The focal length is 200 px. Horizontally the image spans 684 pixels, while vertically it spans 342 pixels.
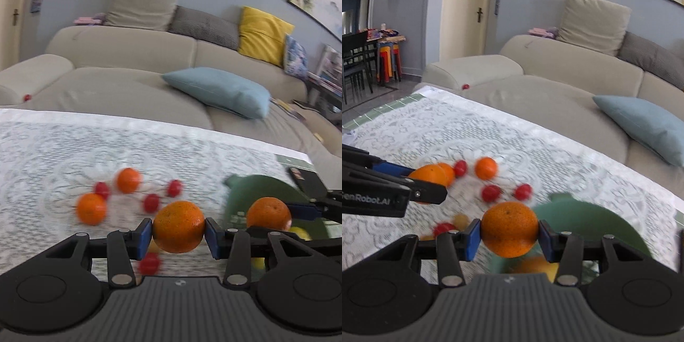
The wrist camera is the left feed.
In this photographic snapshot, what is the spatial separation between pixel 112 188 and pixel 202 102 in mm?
610

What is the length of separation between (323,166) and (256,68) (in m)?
0.807

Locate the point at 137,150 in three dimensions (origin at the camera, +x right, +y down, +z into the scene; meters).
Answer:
(-0.074, -0.045, 0.430)

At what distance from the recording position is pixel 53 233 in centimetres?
23.9

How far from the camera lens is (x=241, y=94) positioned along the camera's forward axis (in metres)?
0.678

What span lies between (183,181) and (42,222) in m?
0.265

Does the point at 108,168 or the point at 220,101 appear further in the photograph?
the point at 220,101

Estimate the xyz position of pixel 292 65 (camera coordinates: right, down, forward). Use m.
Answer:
(0.889, -0.791, 1.095)

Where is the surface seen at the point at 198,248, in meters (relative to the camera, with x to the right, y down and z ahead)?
(0.041, 0.115, 0.274)

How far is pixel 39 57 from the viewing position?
0.792 m

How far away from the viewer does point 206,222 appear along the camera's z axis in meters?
0.141

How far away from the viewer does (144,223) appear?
0.437ft

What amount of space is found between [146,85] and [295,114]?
0.880m

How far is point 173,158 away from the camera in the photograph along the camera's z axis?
0.432 m

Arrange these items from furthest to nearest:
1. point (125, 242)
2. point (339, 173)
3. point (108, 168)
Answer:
1. point (339, 173)
2. point (108, 168)
3. point (125, 242)

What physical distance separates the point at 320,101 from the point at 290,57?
20.40 inches

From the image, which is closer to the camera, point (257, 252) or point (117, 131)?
point (257, 252)

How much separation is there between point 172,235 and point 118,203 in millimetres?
193

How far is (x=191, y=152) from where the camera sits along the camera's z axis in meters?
0.466

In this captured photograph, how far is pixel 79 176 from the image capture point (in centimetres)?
33.4

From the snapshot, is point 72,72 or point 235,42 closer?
point 72,72

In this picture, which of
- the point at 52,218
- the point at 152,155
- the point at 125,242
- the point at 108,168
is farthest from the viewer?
the point at 152,155

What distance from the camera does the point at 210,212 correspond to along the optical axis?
334 mm
